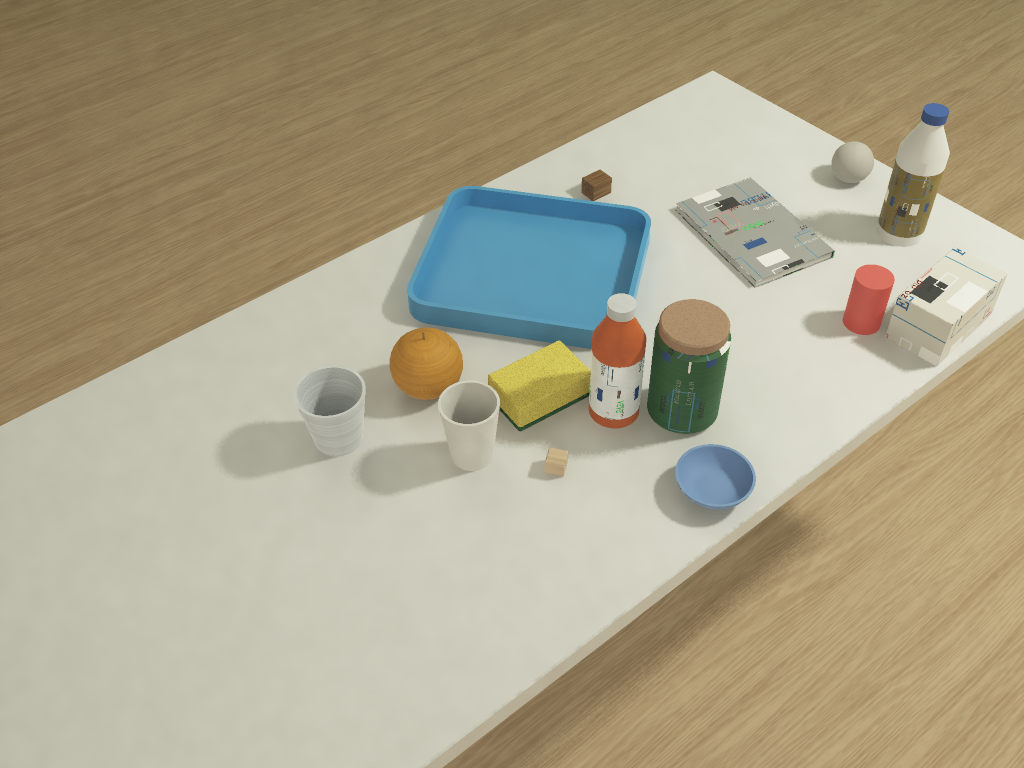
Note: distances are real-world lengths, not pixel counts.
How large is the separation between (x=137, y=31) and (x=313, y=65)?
55.4cm

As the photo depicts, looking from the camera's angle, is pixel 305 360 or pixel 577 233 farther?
pixel 577 233

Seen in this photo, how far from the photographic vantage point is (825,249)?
1425 mm

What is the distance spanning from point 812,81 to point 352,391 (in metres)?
2.047

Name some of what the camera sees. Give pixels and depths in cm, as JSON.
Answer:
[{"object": "tray", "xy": [527, 264], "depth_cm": 142.7}, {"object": "book", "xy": [754, 232], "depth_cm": 145.1}]

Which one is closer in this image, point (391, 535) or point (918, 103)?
point (391, 535)

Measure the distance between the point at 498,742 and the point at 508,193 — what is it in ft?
2.613

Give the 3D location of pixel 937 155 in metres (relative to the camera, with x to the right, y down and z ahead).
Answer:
(0.521, -0.280, 1.346)

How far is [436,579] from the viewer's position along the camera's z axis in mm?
1101

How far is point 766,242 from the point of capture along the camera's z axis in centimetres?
143.6

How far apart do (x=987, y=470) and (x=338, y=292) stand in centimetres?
123.1

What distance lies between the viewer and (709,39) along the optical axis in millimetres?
2997

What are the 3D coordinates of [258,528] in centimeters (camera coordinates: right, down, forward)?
(-26.5, 15.1, 114.8)

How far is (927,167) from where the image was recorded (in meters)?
1.353

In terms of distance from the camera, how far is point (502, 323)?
1.326m

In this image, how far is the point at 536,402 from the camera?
3.986 feet

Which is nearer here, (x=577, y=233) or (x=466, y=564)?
(x=466, y=564)

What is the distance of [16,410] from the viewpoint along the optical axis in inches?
82.32
